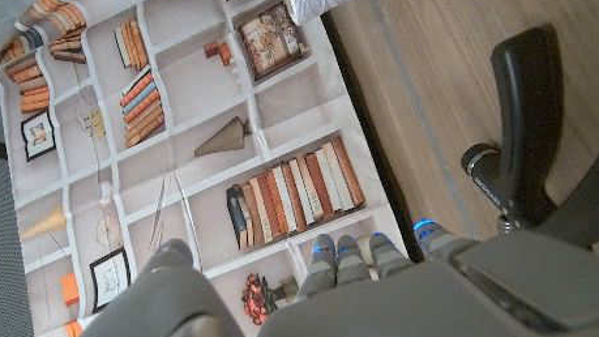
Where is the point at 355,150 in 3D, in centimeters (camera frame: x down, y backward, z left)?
(-2.7, -55.6, -10.2)

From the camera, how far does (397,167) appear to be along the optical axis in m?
0.502

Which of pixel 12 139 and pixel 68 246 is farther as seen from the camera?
pixel 12 139

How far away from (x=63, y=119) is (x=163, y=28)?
33.1 cm

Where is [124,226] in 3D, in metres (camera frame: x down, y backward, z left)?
(0.119, -0.606, 0.391)

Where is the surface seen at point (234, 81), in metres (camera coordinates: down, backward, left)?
(-0.175, -0.665, 0.149)

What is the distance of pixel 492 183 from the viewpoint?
0.204m

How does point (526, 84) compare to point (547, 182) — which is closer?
point (526, 84)

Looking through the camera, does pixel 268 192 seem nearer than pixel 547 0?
No

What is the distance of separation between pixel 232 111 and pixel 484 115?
1.663 feet

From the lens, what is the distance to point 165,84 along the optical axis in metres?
0.688

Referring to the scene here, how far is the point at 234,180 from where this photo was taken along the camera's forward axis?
591 mm

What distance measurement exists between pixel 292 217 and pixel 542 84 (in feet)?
1.396

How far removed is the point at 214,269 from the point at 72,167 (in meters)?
0.449

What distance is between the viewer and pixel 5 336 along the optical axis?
3.302ft

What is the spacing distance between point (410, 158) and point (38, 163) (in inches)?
33.66

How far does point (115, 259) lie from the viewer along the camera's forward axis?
591mm

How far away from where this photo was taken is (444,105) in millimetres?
285

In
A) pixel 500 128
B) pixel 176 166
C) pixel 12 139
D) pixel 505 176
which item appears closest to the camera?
pixel 505 176

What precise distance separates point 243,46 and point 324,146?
29.1cm

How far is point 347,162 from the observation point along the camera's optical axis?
554mm

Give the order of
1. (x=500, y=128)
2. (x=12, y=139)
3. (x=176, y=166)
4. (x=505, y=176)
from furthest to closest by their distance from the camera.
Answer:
(x=12, y=139) > (x=176, y=166) > (x=500, y=128) > (x=505, y=176)

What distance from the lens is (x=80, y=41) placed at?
75.1cm
